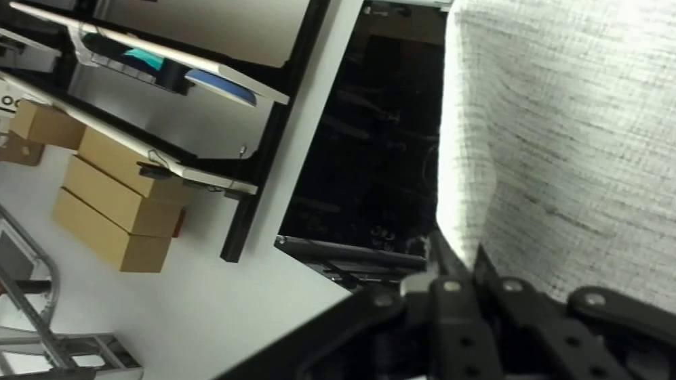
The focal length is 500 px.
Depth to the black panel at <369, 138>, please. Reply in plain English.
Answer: The black panel at <369, 138> has a depth from the camera of 1.61 m.
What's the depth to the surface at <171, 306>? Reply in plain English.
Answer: The surface at <171, 306> has a depth from the camera of 2.00 m.
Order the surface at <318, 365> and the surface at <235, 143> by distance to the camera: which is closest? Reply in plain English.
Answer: Out of the surface at <318, 365> and the surface at <235, 143>, closest to the camera is the surface at <318, 365>.
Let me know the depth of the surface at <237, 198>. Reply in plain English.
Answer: The photo places the surface at <237, 198> at a depth of 1.74 m.
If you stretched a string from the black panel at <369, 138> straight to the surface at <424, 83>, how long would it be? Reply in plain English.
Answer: Measured in 3D, the distance from the black panel at <369, 138> to the surface at <424, 83> is 0.24 m.
